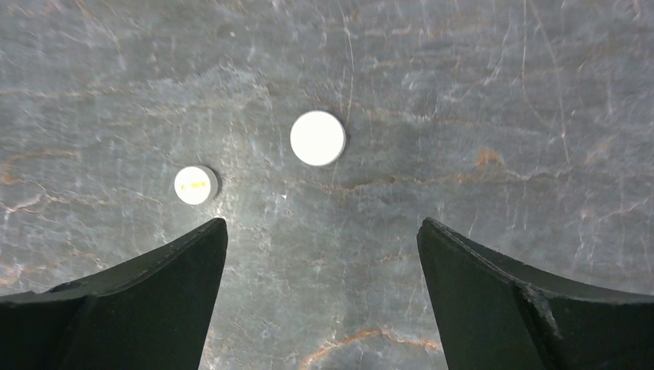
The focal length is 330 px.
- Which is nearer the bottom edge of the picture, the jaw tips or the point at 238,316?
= the point at 238,316
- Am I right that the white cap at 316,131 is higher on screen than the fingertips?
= yes
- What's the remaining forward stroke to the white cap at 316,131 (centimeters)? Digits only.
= 10
